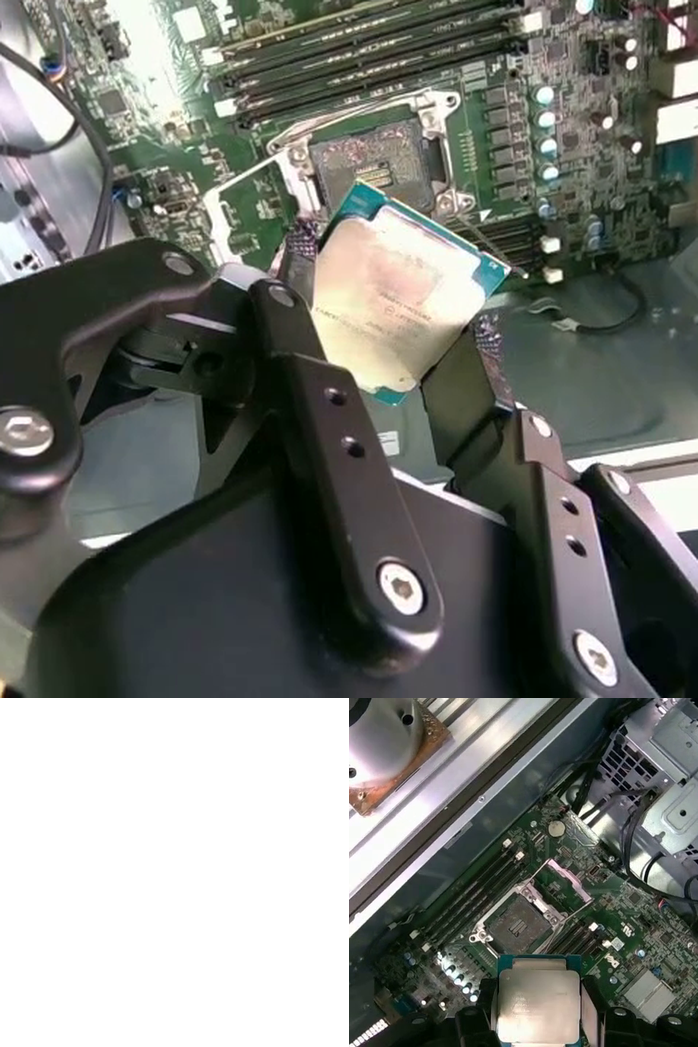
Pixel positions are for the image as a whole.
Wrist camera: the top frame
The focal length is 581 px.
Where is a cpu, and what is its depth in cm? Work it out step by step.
Pixel: (401, 296)
Opposite edges: (318, 255), (456, 339)
Size in the image = √((456 - 318)² + (339 - 255)²) = 162 px
True size ≈ 4.0 cm
Distance from the camera = focal length · true size / size in the image = 581 · 4.0 / 162 = 14.3 cm
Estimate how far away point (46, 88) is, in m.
0.285
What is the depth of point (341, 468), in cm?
7.3
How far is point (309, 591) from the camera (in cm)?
6.4
